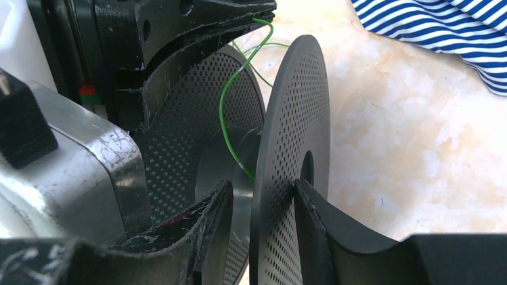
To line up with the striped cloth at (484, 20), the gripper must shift right.
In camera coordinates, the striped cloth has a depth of 10 inches.
